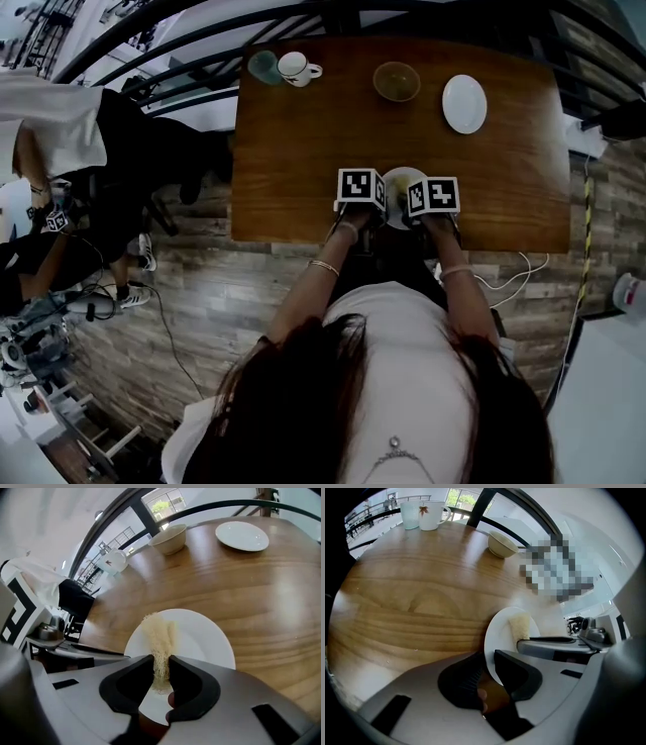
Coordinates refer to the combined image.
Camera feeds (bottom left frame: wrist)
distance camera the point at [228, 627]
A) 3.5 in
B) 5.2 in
A) 3.5 in
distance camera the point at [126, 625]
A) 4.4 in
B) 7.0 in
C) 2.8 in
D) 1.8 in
B) 7.0 in
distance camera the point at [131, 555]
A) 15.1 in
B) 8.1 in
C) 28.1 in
A) 15.1 in
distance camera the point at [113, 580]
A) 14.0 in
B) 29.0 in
A) 14.0 in
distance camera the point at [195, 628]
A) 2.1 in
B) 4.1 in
B) 4.1 in
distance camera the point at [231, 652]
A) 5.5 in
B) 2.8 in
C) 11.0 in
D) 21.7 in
B) 2.8 in
